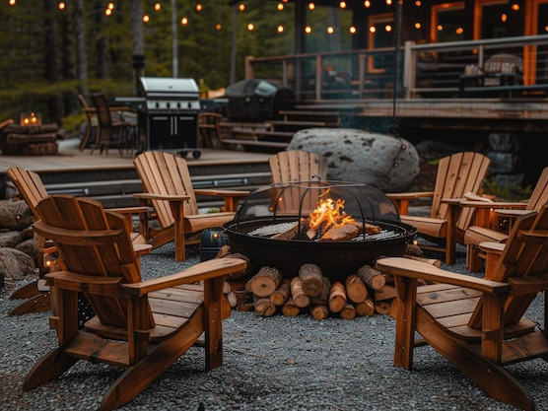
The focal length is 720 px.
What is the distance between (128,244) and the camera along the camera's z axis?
10.1 ft

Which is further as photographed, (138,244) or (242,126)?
(242,126)

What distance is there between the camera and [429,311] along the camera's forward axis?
357 cm

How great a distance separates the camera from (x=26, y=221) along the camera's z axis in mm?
7202

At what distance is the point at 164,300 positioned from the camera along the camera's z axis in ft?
12.3

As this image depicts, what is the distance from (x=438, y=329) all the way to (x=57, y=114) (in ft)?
61.0

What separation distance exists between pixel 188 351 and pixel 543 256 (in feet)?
6.34

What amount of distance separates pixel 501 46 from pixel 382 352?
7.92 m

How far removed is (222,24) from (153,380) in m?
26.7

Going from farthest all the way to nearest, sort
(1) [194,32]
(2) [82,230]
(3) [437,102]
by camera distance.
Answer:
(1) [194,32] > (3) [437,102] > (2) [82,230]

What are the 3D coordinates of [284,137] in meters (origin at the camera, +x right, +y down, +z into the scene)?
(0.19, -1.23, 13.02)

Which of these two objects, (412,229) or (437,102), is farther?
(437,102)

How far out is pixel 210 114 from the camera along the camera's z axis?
1270cm

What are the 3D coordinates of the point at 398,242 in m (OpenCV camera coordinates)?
(0.85, 0.26, 4.93)

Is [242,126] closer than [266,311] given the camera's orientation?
No

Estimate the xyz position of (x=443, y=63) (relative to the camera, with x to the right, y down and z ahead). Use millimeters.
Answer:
(3497, -2936, 14889)

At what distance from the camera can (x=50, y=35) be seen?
20.4 metres

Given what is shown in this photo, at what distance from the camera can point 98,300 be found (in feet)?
10.9

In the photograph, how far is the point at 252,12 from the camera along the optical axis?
28284mm

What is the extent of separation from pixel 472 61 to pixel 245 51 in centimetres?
1562

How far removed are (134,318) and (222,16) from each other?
27.6 m

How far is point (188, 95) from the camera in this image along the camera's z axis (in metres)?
10.3

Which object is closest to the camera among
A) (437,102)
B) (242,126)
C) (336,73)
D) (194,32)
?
(437,102)
